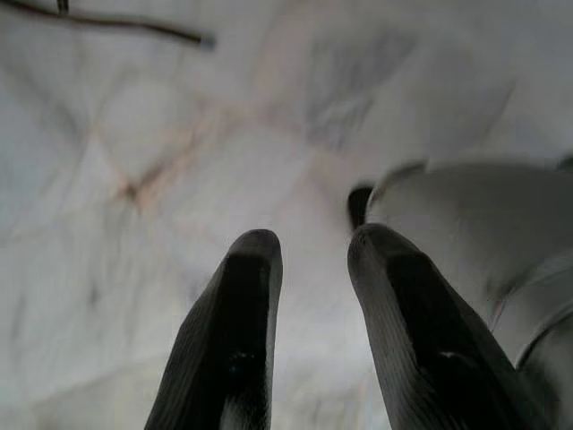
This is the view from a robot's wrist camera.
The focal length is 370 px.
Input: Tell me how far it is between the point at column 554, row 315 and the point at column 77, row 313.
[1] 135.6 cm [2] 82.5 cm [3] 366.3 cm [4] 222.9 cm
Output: 2
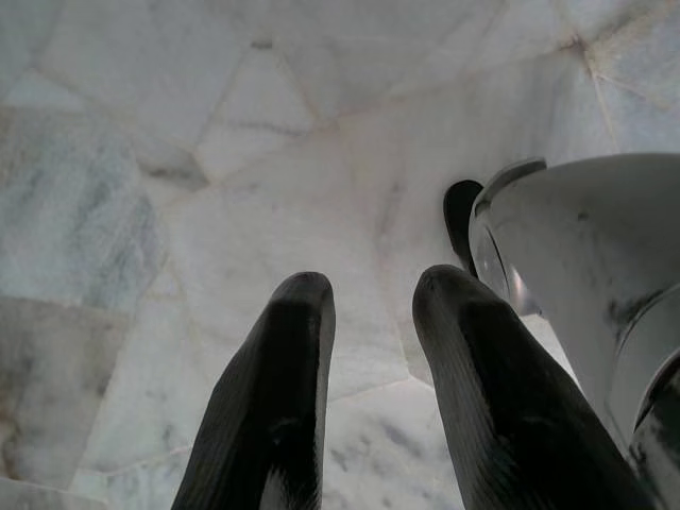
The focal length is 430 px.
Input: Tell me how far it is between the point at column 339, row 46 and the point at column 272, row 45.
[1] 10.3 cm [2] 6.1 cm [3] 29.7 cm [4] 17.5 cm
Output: 1
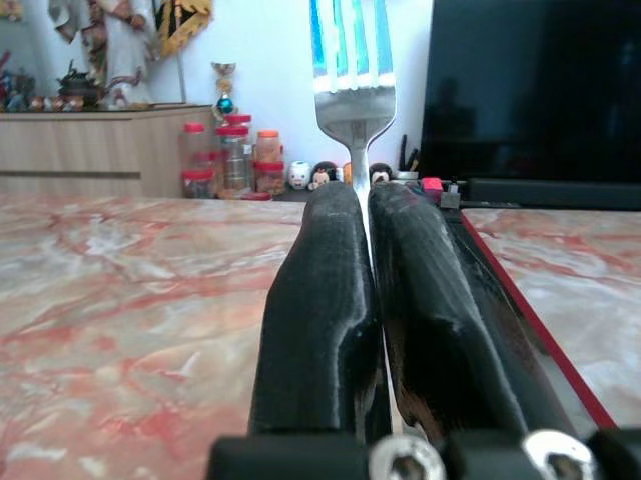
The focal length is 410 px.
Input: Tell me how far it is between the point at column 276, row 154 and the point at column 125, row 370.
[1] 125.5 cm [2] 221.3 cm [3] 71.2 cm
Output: 1
